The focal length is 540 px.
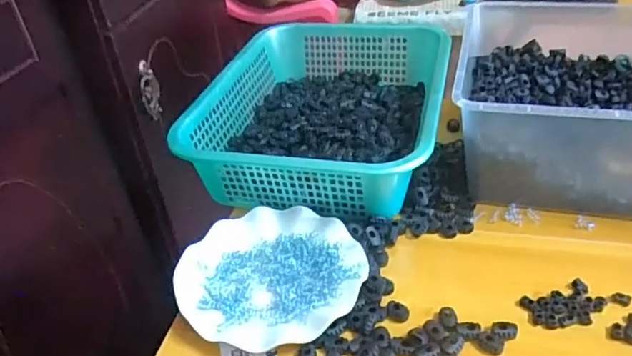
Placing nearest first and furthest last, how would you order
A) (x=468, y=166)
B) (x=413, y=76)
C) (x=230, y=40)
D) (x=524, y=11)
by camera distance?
1. (x=468, y=166)
2. (x=413, y=76)
3. (x=230, y=40)
4. (x=524, y=11)

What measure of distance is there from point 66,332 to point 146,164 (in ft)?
0.842

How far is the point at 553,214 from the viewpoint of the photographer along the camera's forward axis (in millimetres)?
589

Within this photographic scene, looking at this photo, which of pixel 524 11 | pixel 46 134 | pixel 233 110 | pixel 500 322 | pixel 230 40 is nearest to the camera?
pixel 500 322

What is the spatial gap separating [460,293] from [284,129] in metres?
0.323

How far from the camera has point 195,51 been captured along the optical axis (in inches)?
37.78

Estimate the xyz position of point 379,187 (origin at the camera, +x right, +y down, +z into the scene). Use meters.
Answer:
(0.068, 0.010, 0.572)

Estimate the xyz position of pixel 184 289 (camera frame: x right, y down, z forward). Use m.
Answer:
(-0.130, 0.109, 0.528)

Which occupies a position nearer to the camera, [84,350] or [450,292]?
[450,292]

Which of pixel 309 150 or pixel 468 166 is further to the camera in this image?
pixel 309 150

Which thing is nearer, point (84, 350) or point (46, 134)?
point (46, 134)

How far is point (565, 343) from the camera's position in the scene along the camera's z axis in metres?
0.464

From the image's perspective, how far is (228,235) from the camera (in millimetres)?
590

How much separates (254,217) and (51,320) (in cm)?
31.5

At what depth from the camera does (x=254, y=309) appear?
0.513 m

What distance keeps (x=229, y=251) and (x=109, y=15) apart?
0.354 metres

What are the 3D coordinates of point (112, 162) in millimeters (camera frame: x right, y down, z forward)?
(-295, -22, 779)

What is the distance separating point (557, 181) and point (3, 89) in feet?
1.984

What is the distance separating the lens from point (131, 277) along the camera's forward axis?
32.86 inches

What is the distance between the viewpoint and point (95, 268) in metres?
0.768

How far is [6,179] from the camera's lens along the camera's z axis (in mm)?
606

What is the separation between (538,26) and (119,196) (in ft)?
2.944

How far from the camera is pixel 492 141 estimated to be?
0.570m
